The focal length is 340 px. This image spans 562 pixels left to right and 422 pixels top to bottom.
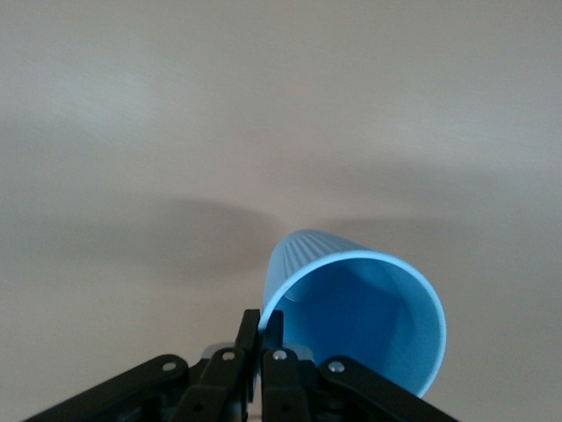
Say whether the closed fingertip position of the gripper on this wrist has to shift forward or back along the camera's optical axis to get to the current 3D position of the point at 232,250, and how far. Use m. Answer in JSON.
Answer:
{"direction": "forward", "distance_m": 0.136}

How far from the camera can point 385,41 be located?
270 mm

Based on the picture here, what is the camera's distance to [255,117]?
0.277 meters

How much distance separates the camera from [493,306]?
329mm

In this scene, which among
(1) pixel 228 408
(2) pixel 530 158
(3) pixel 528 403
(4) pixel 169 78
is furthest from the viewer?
(3) pixel 528 403

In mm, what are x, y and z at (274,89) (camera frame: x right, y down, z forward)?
(-7, -101, 273)

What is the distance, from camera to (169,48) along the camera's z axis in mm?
262

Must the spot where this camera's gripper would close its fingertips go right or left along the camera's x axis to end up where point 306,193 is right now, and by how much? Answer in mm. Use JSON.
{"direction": "right", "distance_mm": 29}

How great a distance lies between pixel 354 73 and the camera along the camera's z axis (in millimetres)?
274

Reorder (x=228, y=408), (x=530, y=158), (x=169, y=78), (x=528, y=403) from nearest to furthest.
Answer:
(x=228, y=408) → (x=169, y=78) → (x=530, y=158) → (x=528, y=403)

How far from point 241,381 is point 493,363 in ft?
1.122

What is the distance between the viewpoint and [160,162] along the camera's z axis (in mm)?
280

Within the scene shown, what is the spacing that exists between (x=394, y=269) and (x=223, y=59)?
20.6 centimetres

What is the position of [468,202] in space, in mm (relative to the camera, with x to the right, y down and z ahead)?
(166, -11, 304)

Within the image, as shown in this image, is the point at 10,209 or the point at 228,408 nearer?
the point at 228,408

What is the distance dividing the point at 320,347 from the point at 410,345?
59 millimetres

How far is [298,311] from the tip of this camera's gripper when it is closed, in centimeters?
8.0

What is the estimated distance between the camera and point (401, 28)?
268mm

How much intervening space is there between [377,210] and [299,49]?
148 mm

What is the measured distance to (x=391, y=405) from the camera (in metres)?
0.092

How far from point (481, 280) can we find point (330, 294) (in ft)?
0.570

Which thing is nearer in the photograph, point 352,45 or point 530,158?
point 352,45

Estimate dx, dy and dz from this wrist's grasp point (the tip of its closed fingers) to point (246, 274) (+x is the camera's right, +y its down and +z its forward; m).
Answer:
(-0.023, -0.008, 0.142)

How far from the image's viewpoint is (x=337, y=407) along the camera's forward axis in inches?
4.20

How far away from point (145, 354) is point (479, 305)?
324mm

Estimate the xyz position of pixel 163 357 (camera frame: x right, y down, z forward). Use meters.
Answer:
(-0.040, 0.048, 0.113)

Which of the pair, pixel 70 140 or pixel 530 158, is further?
pixel 530 158
